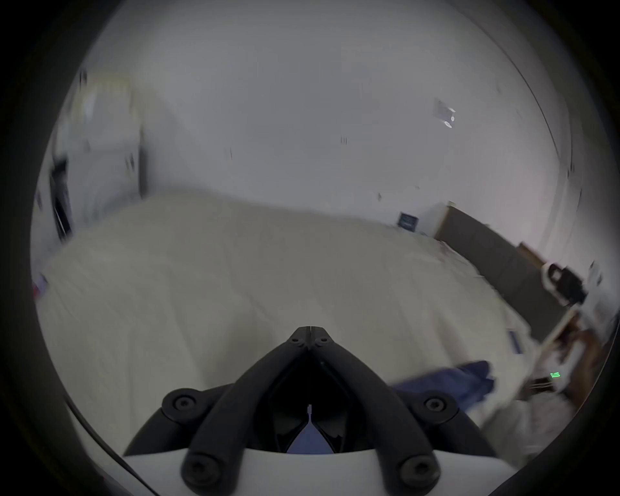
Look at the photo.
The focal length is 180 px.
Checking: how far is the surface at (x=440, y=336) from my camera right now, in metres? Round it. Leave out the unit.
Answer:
0.40
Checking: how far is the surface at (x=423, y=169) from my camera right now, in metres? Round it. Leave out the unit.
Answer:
1.05
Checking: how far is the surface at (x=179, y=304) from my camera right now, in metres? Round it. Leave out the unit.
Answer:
0.29
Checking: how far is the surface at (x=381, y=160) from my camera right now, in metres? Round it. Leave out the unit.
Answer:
1.01
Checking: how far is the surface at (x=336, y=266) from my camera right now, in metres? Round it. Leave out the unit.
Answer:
0.56
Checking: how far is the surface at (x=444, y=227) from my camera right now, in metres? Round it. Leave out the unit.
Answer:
1.13
